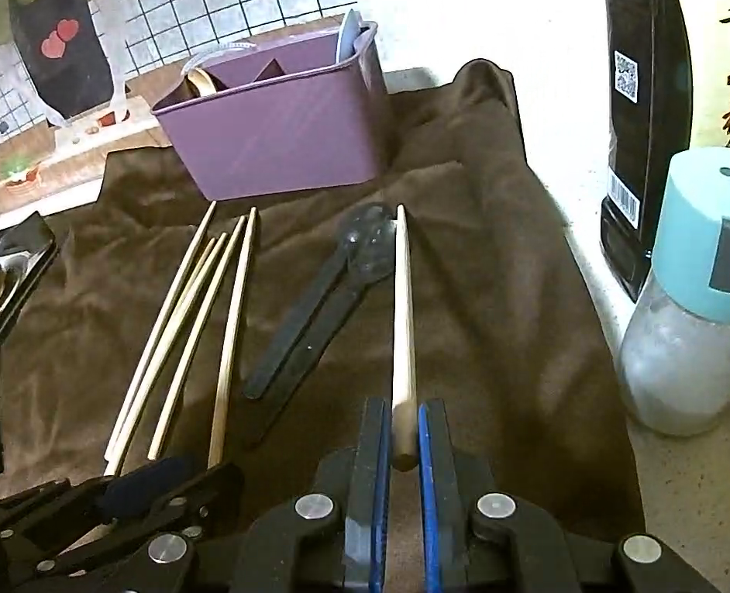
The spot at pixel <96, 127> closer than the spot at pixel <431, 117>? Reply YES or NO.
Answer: NO
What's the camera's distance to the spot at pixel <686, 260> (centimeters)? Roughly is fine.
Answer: Roughly 12 centimeters
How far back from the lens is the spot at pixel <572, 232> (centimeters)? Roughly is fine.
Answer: Roughly 27 centimeters
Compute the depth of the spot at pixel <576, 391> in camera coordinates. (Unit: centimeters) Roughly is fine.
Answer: Roughly 16 centimeters
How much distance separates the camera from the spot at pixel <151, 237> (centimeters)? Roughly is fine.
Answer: Roughly 39 centimeters
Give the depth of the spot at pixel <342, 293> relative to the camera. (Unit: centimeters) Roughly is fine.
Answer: Roughly 28 centimeters
